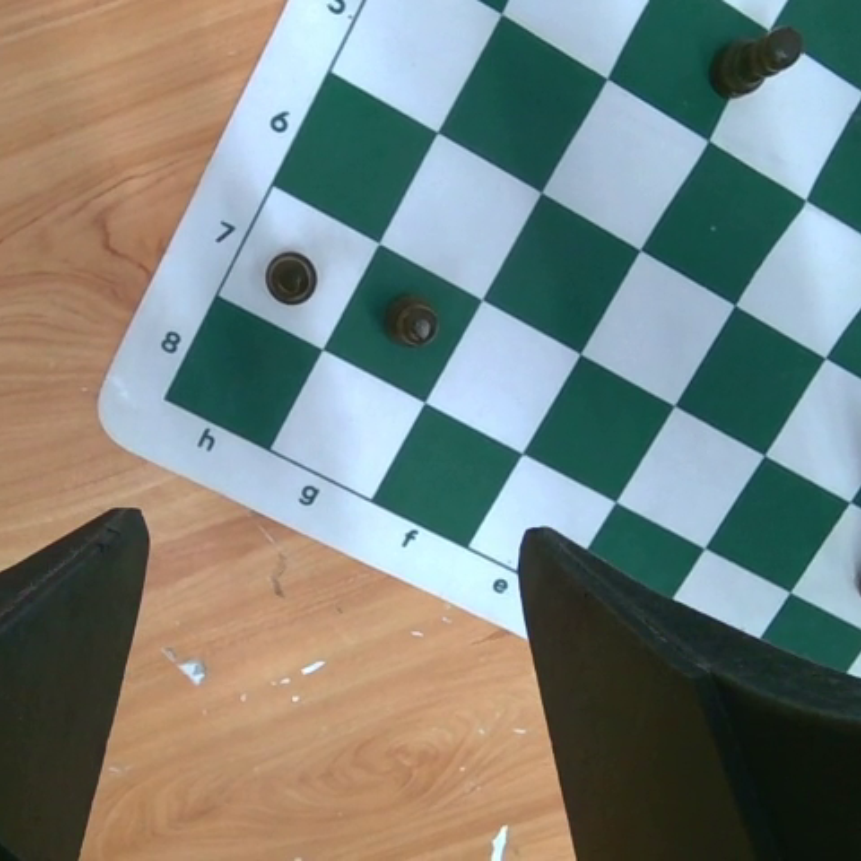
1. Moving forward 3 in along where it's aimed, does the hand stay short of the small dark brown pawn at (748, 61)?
yep
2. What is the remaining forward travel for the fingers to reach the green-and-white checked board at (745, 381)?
9.9 cm
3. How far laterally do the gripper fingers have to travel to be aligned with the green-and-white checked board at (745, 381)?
13.5 cm right
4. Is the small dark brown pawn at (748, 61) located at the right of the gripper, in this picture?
yep
